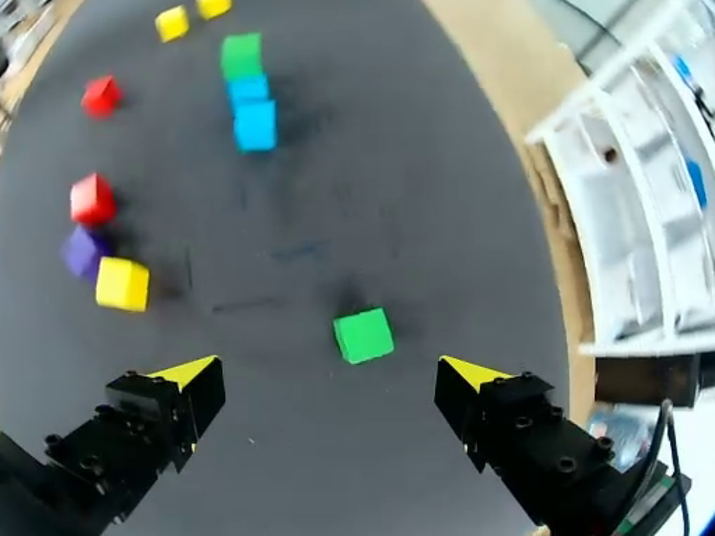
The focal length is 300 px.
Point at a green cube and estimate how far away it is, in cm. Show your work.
Location: (364, 337)
Endpoints: (357, 313), (370, 359)
Span in the image = sqrt((370 - 357)^2 + (359 - 313)^2) = 48 px
Physical span ≈ 3.0 cm
Distance = focal length * physical span / span in the image = 300 * 3.0 / 48 = 18.8 cm
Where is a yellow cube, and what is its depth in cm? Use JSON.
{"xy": [122, 287], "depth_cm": 16.0}
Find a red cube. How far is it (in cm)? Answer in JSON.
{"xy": [94, 207], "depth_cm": 17.0}
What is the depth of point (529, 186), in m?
0.266
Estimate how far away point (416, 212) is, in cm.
23.8
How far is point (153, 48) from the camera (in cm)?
24.3
